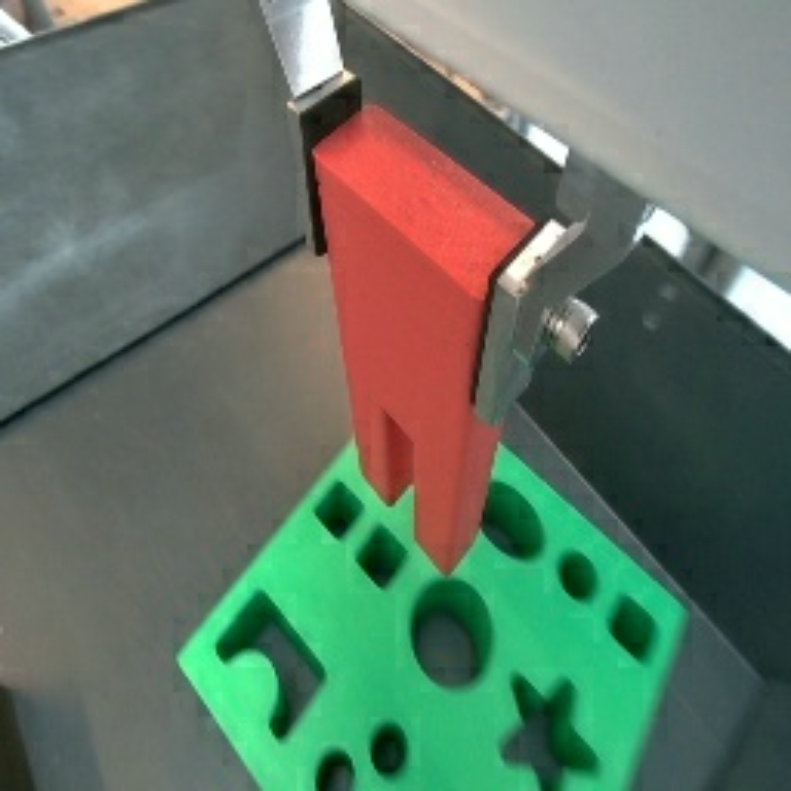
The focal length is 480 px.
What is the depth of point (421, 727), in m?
0.275
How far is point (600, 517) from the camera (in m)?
0.395
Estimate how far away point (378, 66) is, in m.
0.464
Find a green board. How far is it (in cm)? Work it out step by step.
Pixel: (545, 659)
Edge pixels: (208, 617), (684, 617)
Apparent size = 684 - 208 = 476 px
True size ≈ 30.3 cm
Distance = focal length × true size / apparent size = 480 × 30.3 / 476 = 30.6 cm
